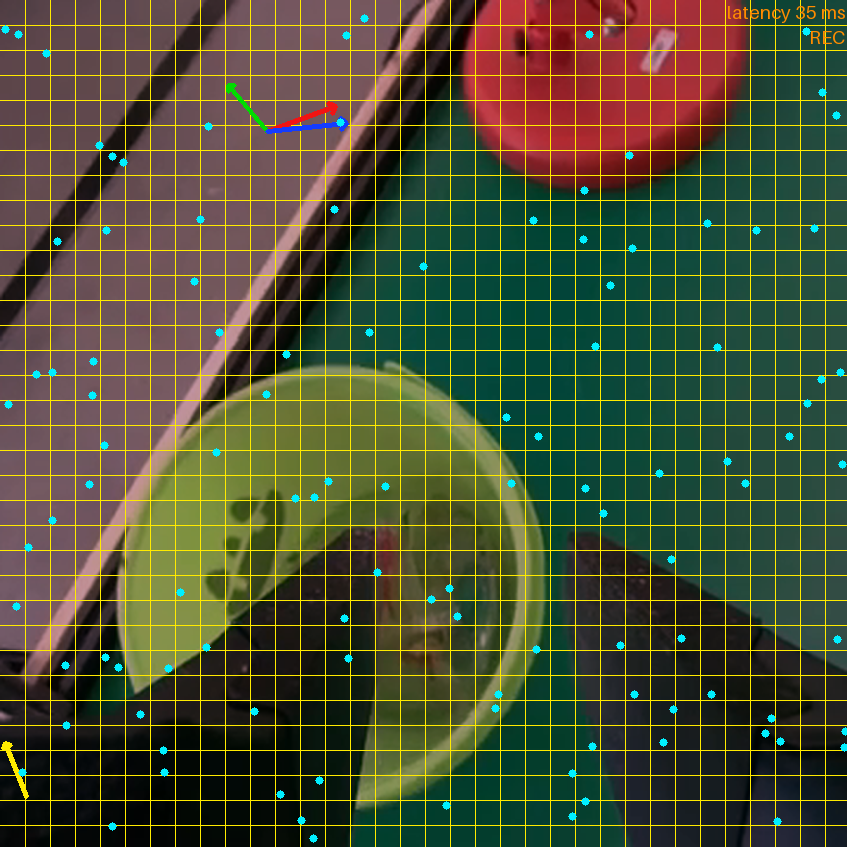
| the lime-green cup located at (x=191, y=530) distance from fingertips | 8.6 inches |
